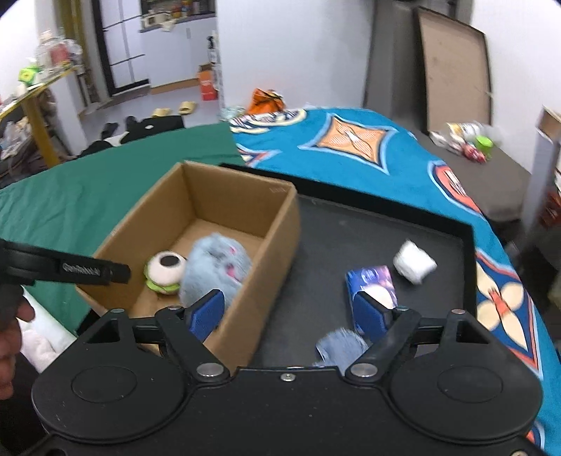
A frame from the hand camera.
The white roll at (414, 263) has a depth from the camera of 276 millimeters.
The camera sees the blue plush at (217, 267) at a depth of 232 millimeters.
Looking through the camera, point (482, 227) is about 342 millimeters away.
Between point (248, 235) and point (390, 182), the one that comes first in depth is point (248, 235).
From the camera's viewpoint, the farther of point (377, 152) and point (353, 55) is point (353, 55).
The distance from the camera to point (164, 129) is 1084 millimeters.
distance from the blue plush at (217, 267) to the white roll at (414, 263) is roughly 214 millimeters
